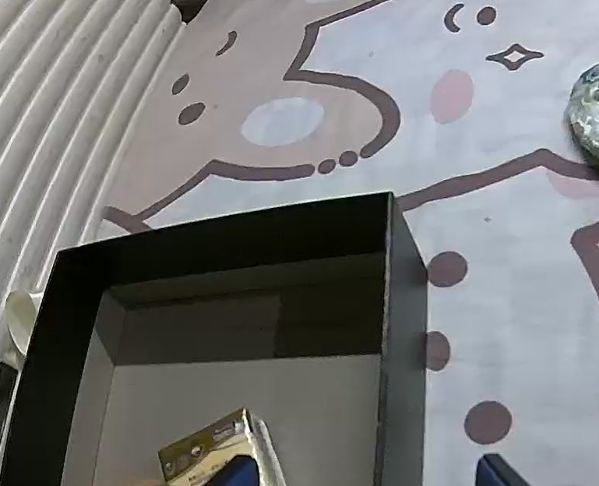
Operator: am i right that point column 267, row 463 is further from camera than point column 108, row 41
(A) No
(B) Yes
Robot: A
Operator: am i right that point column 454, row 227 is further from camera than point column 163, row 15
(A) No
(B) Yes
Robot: A
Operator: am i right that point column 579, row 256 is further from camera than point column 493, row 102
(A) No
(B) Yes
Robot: A
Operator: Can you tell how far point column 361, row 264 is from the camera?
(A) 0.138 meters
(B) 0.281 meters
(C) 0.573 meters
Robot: B
